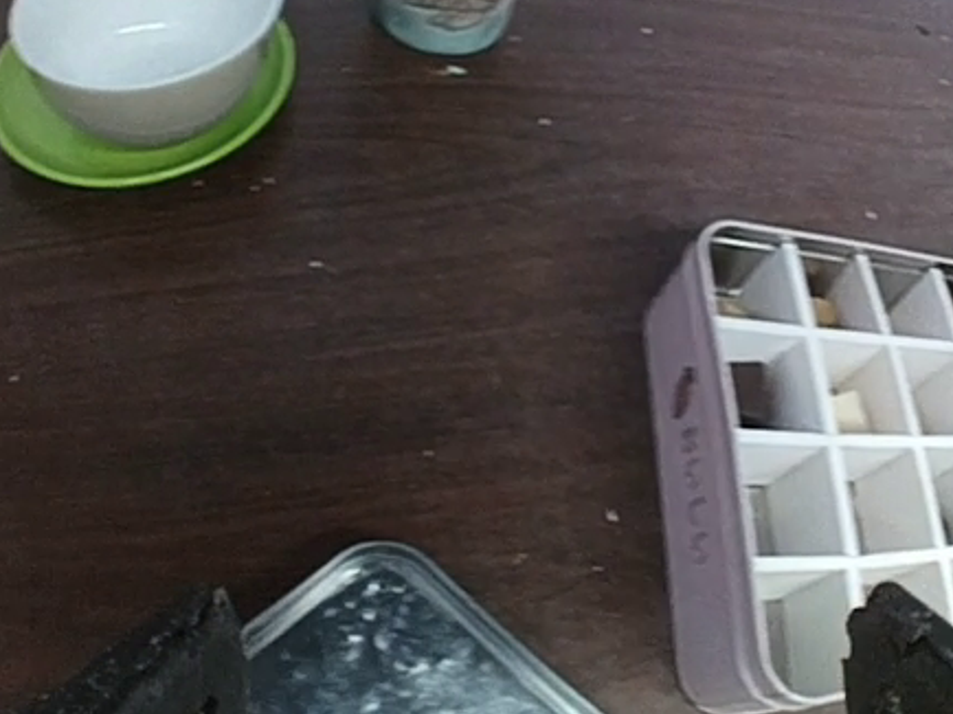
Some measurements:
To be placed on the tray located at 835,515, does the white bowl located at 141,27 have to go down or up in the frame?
down
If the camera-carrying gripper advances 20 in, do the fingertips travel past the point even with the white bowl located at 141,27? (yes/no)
yes
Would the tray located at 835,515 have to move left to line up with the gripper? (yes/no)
yes
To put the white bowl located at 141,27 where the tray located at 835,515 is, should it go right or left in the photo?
right
